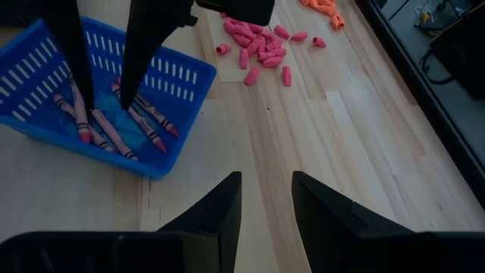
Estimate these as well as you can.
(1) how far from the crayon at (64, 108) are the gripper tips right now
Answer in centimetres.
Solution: Around 21.2 centimetres
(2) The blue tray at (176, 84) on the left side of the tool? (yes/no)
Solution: Yes
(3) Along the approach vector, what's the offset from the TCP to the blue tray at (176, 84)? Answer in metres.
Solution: Around 0.155 metres
